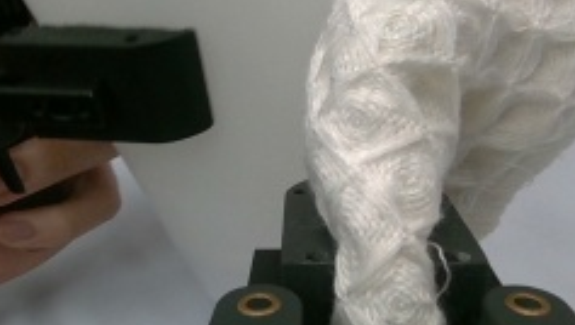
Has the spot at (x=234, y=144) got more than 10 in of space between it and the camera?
No.
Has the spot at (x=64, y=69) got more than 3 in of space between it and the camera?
Yes.
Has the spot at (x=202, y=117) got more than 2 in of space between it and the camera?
Yes.
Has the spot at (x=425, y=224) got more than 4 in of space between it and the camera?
No.
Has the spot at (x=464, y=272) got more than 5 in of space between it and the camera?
No.
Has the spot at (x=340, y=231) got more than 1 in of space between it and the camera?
Yes.
